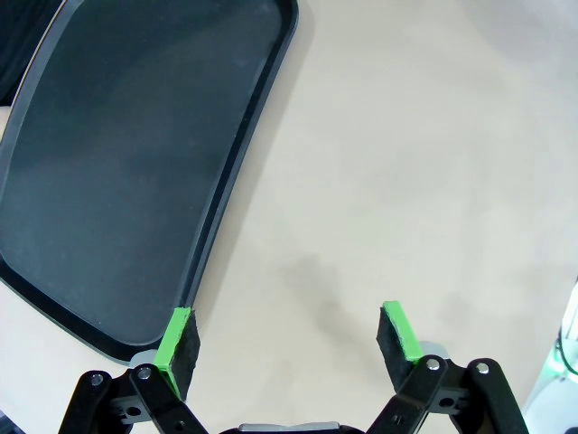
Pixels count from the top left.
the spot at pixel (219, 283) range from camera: 22.9 centimetres.
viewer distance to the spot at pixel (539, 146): 21.0 centimetres.
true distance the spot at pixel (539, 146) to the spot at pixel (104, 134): 36.4 centimetres.
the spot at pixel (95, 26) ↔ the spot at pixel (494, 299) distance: 43.1 centimetres.
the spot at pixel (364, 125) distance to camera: 22.2 centimetres.
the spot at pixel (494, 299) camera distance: 21.3 centimetres.
